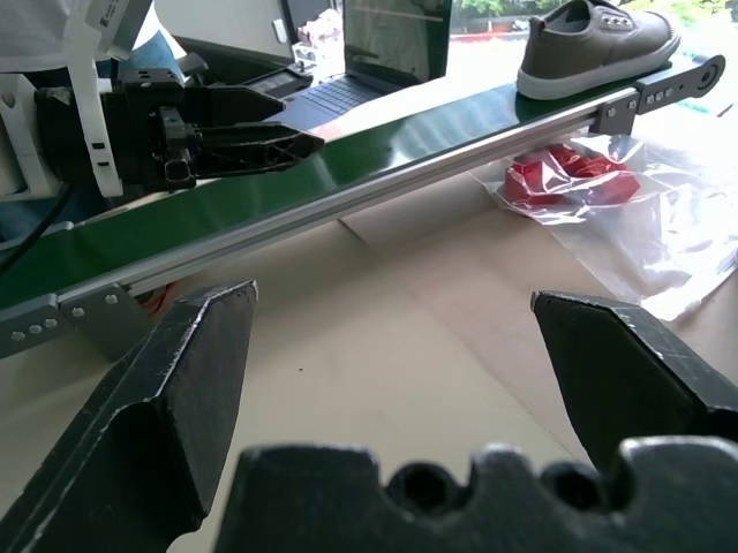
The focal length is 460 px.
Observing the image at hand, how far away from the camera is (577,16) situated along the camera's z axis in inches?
15.13

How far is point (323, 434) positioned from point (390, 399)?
1.83 inches

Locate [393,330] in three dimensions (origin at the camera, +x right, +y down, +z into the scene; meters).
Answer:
(0.021, 0.038, 0.328)

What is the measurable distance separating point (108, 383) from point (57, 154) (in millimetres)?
227

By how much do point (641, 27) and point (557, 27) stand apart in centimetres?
7.0

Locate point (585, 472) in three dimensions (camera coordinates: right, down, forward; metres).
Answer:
(0.024, 0.022, 0.050)

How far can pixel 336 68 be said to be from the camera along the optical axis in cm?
106.8

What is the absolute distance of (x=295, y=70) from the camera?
0.973 m

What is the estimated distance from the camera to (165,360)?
6.3 centimetres

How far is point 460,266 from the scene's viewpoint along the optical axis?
1.198 feet

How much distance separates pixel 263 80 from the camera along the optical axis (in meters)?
0.966

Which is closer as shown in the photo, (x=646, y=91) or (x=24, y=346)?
(x=24, y=346)

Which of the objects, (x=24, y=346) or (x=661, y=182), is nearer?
(x=24, y=346)

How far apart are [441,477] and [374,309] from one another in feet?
0.974

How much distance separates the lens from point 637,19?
38.3cm

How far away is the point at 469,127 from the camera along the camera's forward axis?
39.0 cm

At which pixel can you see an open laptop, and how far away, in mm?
(381, 47), 904 mm
